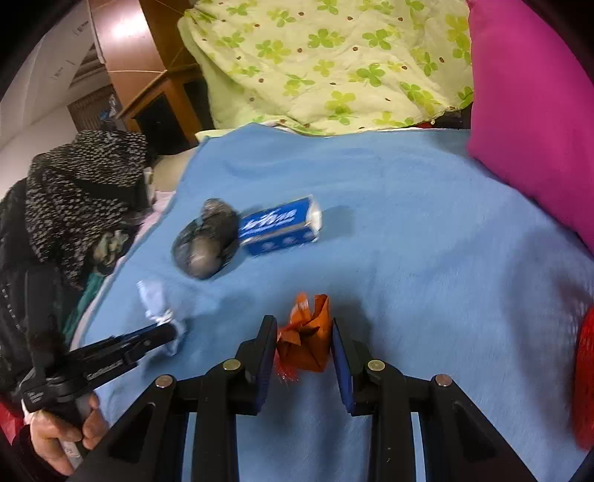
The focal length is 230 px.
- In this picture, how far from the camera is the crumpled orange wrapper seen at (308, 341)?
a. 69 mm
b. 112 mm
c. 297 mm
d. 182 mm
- b
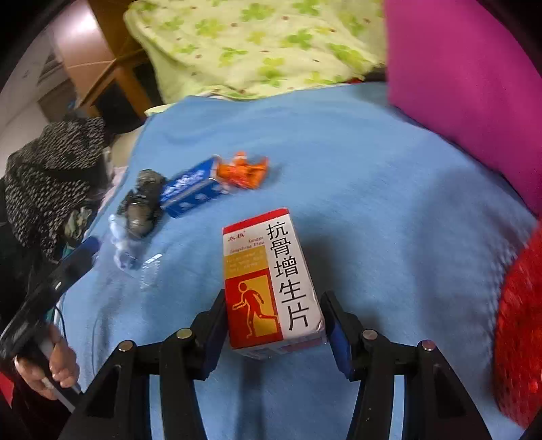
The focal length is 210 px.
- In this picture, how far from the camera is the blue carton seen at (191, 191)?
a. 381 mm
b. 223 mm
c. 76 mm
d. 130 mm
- b
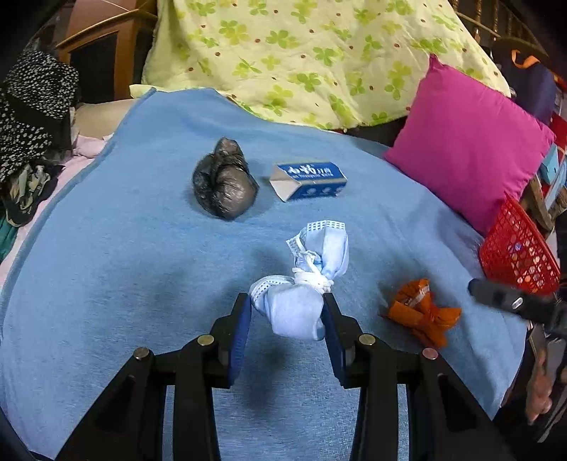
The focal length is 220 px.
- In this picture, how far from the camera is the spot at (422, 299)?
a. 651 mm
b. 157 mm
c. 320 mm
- b
